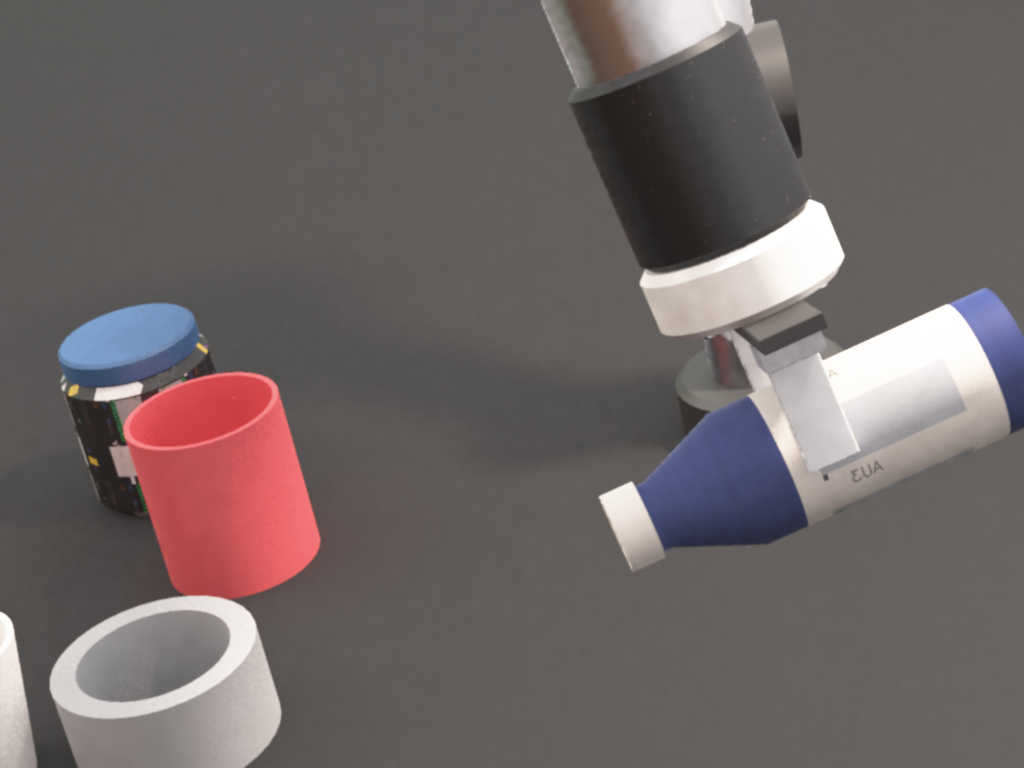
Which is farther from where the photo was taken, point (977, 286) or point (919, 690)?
point (977, 286)

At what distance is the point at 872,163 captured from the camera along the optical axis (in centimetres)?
153.9

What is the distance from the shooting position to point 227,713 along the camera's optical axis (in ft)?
3.37

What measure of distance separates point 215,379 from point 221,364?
24.7 centimetres

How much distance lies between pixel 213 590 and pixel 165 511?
51mm

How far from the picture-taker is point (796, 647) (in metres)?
1.04

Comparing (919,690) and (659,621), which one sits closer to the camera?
(919,690)

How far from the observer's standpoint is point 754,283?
2.479 feet

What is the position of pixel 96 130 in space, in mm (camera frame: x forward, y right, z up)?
(1976, -371, 226)

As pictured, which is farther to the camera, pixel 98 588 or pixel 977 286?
pixel 977 286

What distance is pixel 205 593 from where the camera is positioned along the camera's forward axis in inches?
46.74

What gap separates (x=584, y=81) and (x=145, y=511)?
59.8cm

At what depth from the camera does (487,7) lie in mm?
2066

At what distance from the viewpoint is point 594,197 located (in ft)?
5.21

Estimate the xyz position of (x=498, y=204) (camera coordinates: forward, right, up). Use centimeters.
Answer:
(161.5, -1.0, 13.1)

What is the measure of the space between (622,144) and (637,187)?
0.02 meters

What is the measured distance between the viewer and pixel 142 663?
3.601 ft

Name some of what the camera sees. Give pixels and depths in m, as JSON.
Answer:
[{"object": "mug", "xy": [223, 485], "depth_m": 1.155}]
